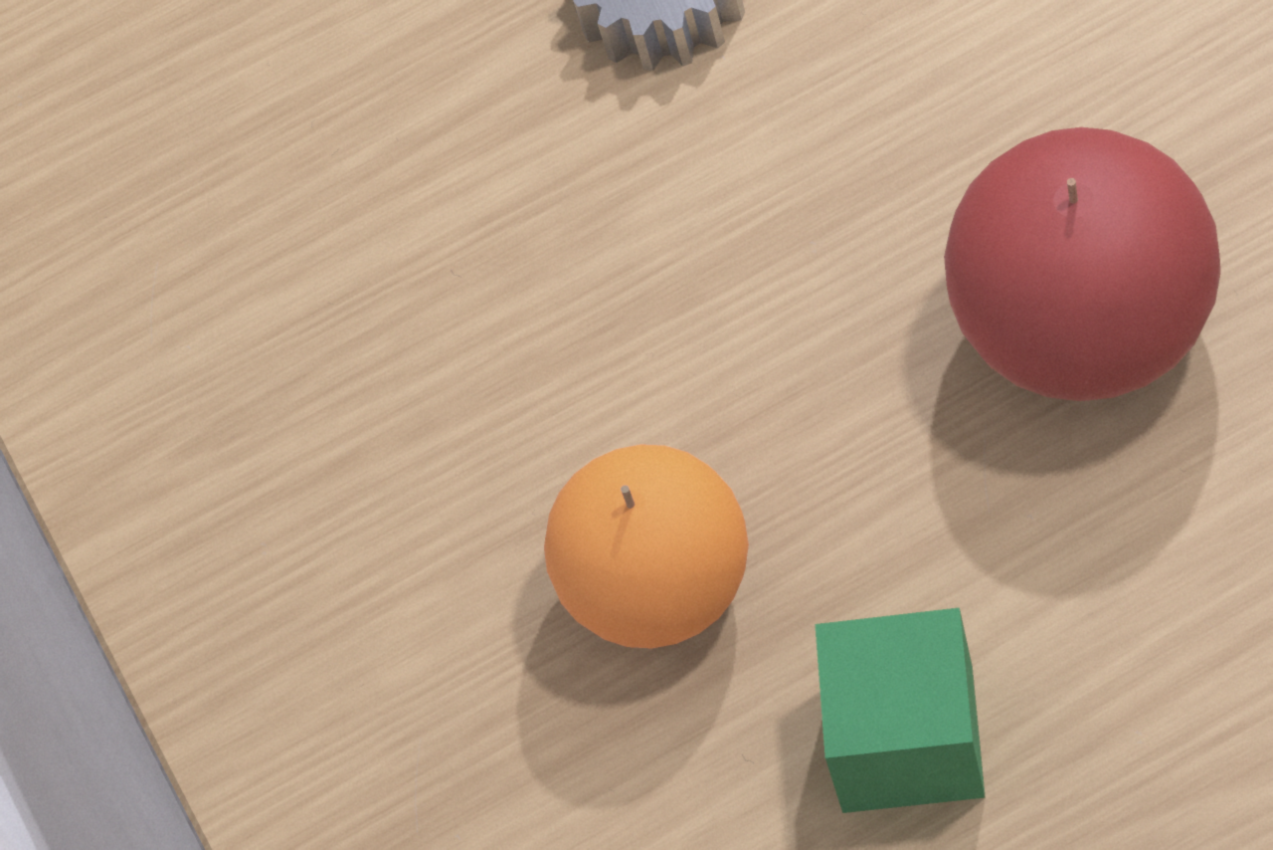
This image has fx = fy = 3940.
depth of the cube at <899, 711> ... 1.106 metres
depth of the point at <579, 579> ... 1.138 metres
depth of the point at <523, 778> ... 1.161 metres
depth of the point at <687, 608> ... 1.138 metres
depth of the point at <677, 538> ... 1.132 metres
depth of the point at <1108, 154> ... 1.144 metres
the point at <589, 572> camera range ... 1.136 metres
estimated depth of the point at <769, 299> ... 1.223 metres
